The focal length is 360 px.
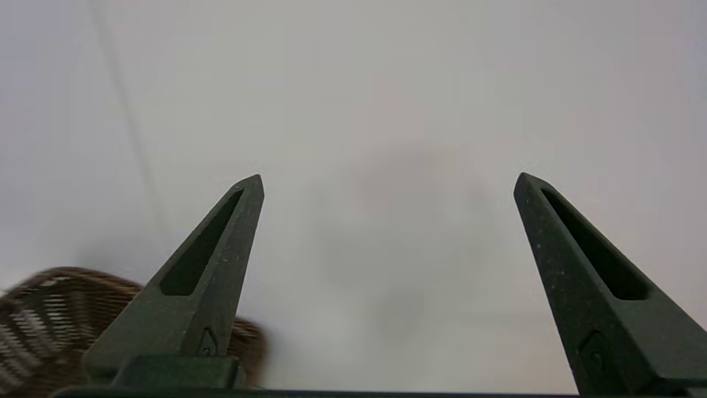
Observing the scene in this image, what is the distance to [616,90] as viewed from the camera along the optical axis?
19.9cm

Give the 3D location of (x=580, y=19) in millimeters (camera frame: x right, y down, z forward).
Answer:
(121, -100, 193)

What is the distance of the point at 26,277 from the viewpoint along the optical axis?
18.32 inches

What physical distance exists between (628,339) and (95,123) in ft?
1.270

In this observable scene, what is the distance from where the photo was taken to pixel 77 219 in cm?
38.8

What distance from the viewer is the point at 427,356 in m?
0.295

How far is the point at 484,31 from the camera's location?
204 millimetres

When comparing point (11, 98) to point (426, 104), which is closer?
point (426, 104)

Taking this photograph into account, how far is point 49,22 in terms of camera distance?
29.9 centimetres

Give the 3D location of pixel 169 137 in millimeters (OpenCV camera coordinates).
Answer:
(-155, -55, 296)

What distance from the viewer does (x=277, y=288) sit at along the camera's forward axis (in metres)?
0.320

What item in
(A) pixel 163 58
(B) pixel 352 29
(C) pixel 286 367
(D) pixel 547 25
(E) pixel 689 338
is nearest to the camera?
(E) pixel 689 338

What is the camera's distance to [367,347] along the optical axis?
31.5 centimetres

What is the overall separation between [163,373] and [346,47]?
0.212 meters

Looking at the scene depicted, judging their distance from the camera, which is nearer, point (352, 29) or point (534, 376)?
point (352, 29)

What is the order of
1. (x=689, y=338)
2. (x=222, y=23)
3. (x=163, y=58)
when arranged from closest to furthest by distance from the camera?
(x=689, y=338) < (x=222, y=23) < (x=163, y=58)

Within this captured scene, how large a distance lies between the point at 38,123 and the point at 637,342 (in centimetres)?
45.9

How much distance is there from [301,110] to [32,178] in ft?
1.105

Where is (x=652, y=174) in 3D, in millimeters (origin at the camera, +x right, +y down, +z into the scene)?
(173, -17, 209)

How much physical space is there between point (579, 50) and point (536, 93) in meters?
0.030

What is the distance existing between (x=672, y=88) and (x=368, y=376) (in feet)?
1.006

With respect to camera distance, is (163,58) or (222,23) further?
(163,58)

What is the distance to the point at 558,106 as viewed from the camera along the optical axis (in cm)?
20.8
